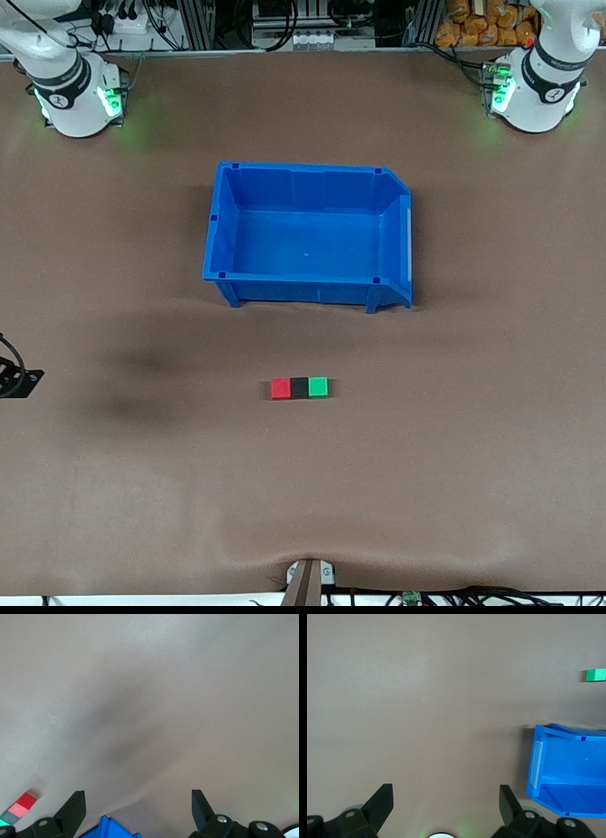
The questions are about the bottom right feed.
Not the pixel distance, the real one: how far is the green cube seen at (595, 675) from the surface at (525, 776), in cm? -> I get 38.0cm.
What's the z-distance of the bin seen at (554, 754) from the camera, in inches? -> Depth: 24.2in.
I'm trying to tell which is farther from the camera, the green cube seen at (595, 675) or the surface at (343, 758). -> The surface at (343, 758), by depth.
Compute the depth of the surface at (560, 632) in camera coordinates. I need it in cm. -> About 53.1cm.
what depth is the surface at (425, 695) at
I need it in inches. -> Approximately 22.9in.
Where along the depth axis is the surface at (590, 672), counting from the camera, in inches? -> It's about 21.1in away.
